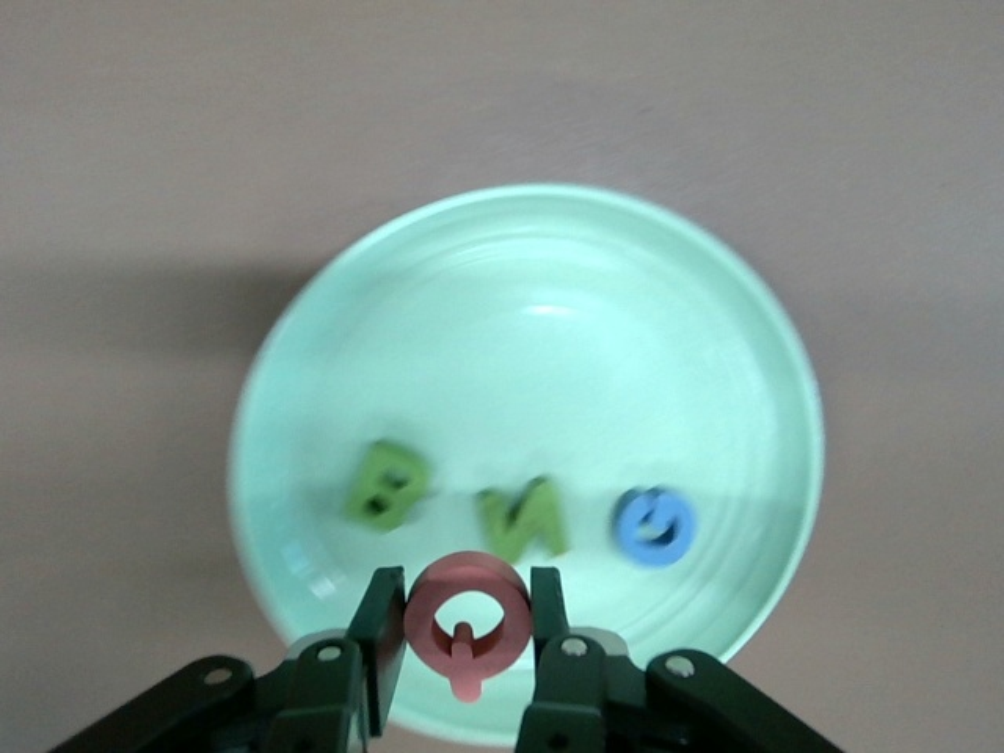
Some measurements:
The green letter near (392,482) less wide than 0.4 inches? no
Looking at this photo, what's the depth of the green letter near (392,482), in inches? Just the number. 8.6
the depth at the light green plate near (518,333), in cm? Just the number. 21.3
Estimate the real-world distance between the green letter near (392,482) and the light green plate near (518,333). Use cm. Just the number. 7.0
